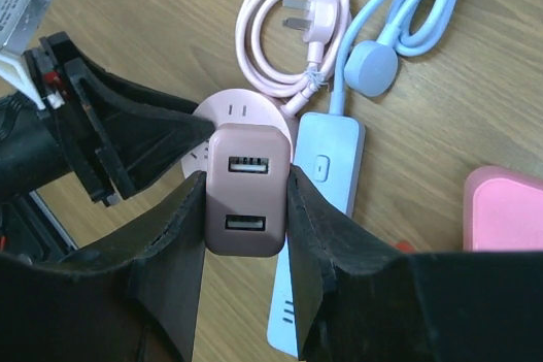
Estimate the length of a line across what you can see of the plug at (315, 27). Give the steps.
Physical size ~ 3.6 cm
Edges: (287, 27), (334, 27)
Size in pixels = 334 - 287 = 47 px
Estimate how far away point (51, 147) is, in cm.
24.6
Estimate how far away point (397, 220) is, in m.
0.28
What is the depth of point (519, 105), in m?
0.26
